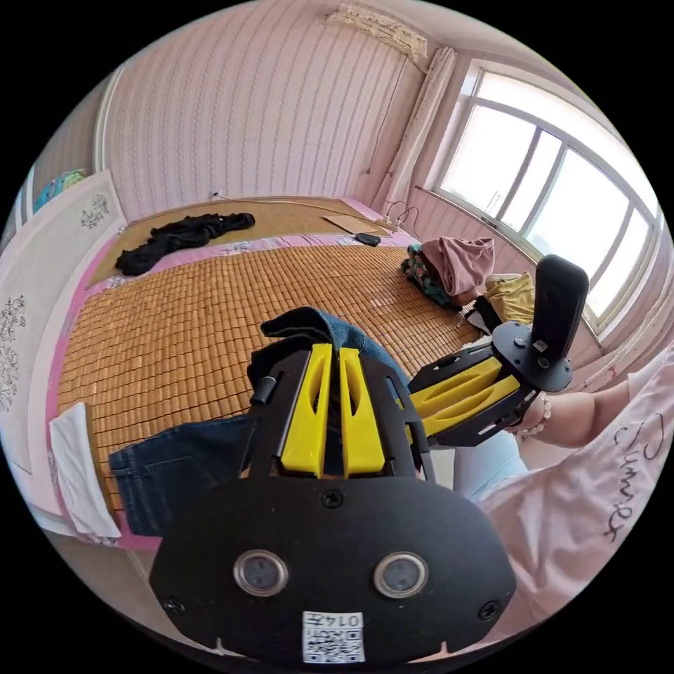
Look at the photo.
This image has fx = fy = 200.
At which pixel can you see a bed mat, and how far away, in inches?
<182, 316>, 24.8 in
